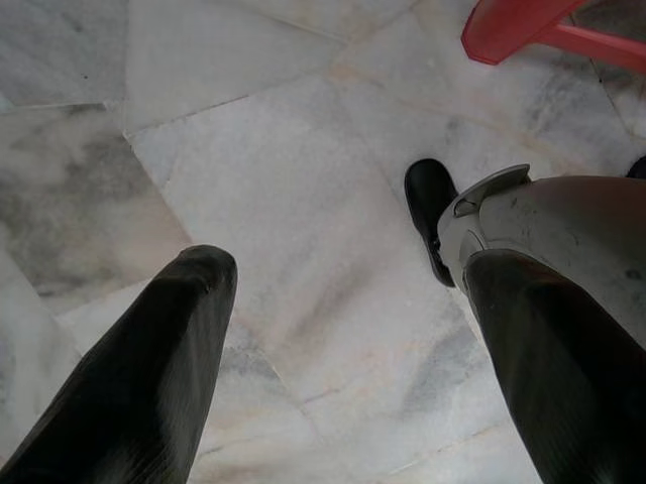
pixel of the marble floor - (252, 130)
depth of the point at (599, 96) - 22.0 inches
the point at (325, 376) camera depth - 26.4 inches
